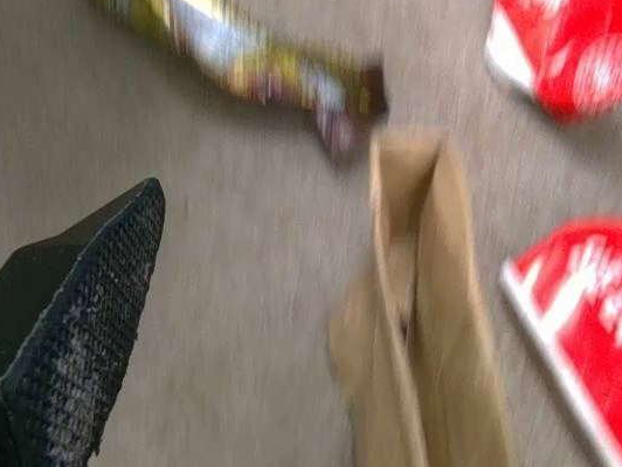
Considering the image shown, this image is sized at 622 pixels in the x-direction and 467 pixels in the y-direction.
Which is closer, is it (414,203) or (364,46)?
(414,203)

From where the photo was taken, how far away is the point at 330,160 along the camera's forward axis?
36.7cm

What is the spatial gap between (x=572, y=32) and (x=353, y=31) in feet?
0.536

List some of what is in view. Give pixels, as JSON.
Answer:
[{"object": "tan paper bag", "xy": [426, 342]}]

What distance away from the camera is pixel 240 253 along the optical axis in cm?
32.1

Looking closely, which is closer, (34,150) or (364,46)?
(34,150)

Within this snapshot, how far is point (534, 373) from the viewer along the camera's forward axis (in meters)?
0.334

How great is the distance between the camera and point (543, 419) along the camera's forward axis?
0.324m

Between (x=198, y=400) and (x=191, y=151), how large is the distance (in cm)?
11.1

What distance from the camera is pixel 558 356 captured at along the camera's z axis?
12.42 inches

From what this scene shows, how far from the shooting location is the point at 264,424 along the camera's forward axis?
289 mm

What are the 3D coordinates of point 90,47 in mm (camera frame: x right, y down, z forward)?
(-132, -84, 343)

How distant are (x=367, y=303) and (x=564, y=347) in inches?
4.50

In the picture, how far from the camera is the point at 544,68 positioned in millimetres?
422

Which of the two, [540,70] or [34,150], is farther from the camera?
[540,70]

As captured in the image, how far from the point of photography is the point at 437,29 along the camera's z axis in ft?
1.505

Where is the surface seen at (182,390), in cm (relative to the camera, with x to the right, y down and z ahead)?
(-6.1, 5.6, 28.3)

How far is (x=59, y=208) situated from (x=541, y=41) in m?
0.344
